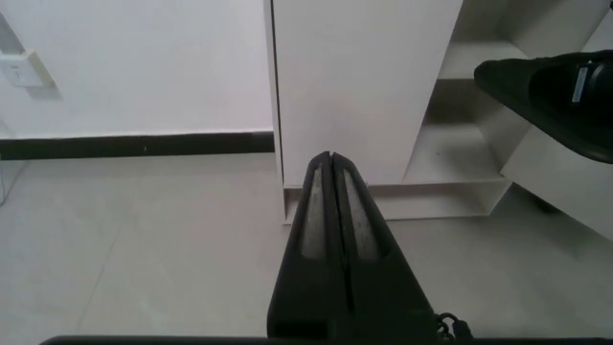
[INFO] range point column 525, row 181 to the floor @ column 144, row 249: 27.1 in
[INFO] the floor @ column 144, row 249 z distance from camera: 23.1 in
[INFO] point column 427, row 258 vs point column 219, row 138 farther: Point column 219, row 138
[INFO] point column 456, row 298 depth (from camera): 21.0 in
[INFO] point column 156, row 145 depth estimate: 28.3 in
